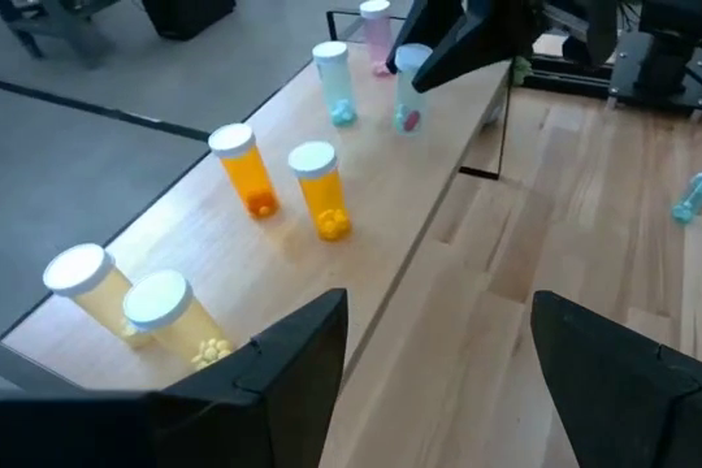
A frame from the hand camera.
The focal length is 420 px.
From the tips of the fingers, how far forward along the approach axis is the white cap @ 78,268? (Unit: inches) 3.1
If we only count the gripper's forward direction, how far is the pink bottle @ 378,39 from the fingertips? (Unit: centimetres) 32.7
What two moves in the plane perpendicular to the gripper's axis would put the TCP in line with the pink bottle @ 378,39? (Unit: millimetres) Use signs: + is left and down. [+39, -95]
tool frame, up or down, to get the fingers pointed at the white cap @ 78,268 down
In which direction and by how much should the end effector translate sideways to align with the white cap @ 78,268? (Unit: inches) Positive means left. +6.4
